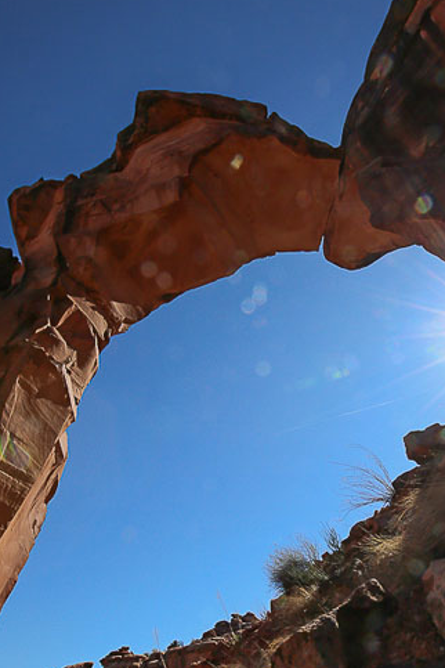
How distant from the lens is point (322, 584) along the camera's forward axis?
598cm

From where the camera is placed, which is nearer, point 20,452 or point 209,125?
point 20,452

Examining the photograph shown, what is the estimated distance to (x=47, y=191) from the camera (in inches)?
385

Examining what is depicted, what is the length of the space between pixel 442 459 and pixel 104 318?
5.69 m

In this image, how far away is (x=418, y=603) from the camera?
3401 mm

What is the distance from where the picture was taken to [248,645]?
6101 millimetres

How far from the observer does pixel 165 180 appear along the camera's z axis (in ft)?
29.2

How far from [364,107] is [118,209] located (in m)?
4.05

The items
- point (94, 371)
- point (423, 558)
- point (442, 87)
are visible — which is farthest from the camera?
point (94, 371)

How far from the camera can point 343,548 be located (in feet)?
24.7

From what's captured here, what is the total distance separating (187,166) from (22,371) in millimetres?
4110

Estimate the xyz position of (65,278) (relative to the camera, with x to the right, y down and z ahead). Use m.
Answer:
(-2.40, -0.82, 8.63)

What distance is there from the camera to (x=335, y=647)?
3.26 metres

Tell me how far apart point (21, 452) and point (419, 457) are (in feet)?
17.2

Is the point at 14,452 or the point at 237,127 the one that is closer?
the point at 14,452

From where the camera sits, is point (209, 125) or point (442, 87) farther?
point (209, 125)

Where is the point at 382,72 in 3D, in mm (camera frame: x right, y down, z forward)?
(2159, -3468, 7371)

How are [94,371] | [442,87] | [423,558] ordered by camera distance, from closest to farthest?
[423,558] → [442,87] → [94,371]

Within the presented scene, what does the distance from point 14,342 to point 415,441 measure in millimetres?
5613

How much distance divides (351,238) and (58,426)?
5.60 meters

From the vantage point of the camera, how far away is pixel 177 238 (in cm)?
925

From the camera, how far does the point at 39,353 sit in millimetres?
7313

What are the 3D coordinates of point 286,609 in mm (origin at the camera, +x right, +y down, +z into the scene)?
(752, 3239, 5932)
